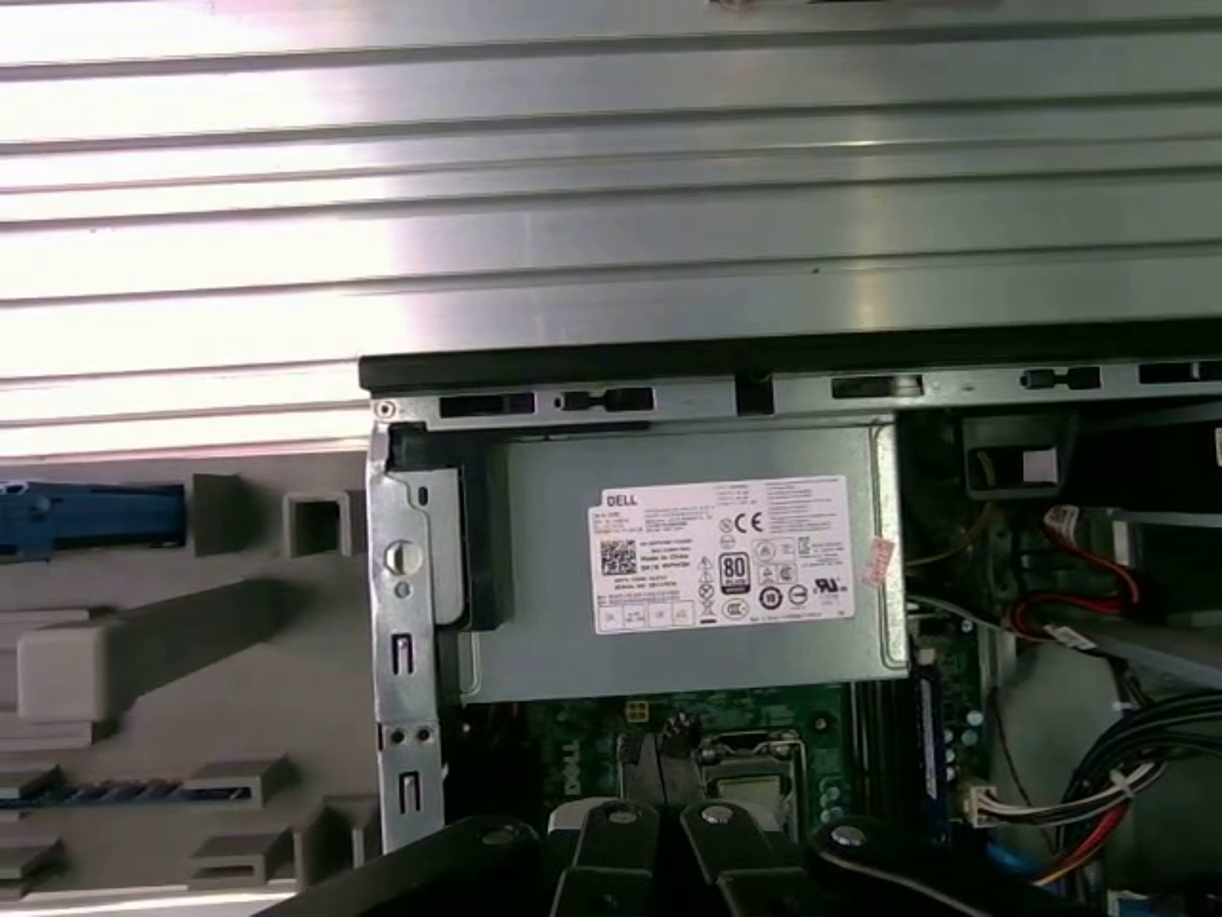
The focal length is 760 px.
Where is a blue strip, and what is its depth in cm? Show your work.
Location: (86, 518)
Edge pixels: (93, 486), (93, 547)
Apparent size = 547 - 486 = 61 px
Actual size: about 2.3 cm
Depth = focal length * actual size / apparent size = 760 * 2.3 / 61 = 28.7 cm
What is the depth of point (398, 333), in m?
0.381
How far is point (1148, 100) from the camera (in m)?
0.393
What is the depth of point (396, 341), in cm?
38.1
